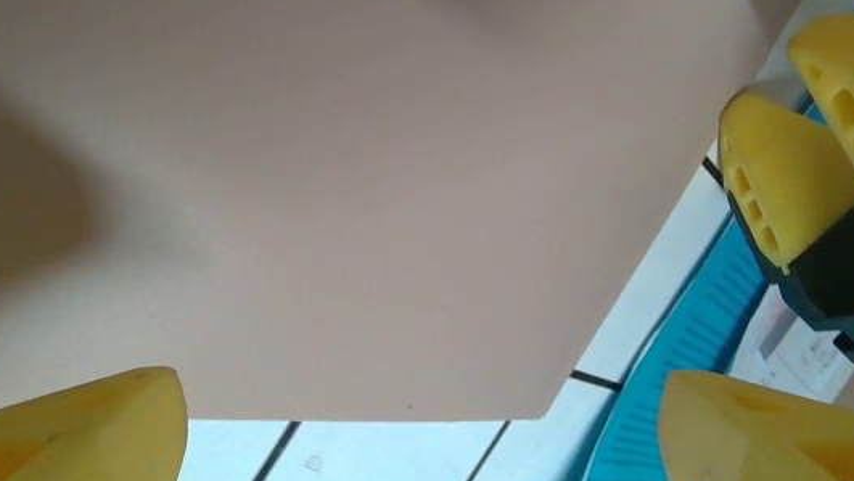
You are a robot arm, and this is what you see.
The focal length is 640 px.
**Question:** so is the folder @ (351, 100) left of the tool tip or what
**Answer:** yes

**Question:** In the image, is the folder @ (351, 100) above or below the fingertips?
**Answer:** above

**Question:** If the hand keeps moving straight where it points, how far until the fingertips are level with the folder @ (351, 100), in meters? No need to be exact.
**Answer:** 0.06

